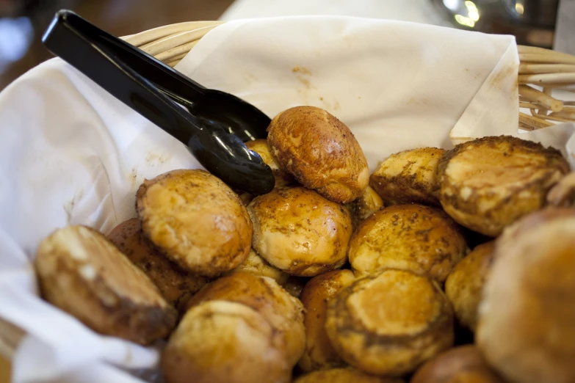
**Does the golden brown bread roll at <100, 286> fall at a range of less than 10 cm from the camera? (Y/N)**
N

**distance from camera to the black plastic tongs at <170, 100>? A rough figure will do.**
Estimated at 42 cm.

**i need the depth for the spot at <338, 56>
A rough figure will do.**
49 cm from the camera.

